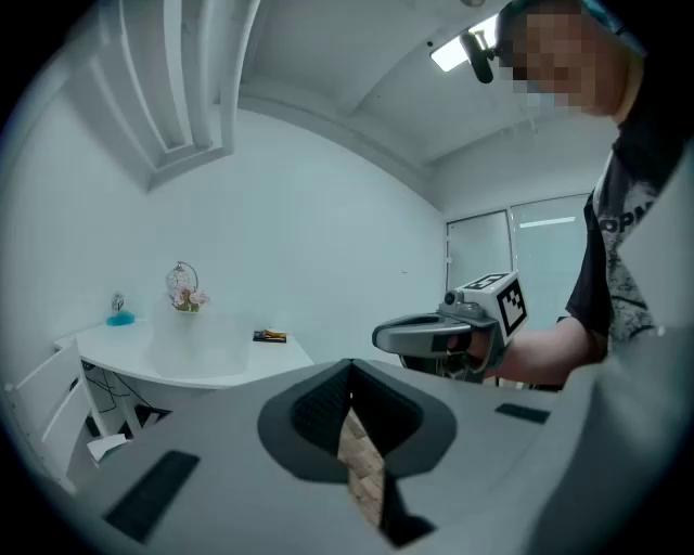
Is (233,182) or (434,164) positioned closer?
(233,182)

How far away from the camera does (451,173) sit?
2189 millimetres

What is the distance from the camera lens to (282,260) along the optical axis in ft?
3.641

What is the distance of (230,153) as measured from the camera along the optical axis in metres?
0.883

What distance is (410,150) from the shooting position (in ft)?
7.067

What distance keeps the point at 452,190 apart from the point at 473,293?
2.903 metres

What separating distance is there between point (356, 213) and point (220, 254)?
1.145 metres

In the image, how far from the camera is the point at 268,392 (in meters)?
0.062

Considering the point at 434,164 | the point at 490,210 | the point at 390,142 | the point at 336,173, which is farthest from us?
the point at 434,164

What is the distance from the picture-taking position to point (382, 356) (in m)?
1.566

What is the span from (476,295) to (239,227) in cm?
124.0

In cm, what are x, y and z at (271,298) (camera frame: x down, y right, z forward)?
(14.5, -52.6, 106.4)

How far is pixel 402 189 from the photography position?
1.826 meters

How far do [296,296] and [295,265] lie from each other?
23.0cm

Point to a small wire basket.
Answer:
(184, 287)

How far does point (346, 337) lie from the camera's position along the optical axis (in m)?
1.359

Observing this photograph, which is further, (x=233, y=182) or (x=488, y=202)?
(x=488, y=202)

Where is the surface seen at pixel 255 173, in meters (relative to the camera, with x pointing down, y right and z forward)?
(-0.770, -0.684, 0.997)
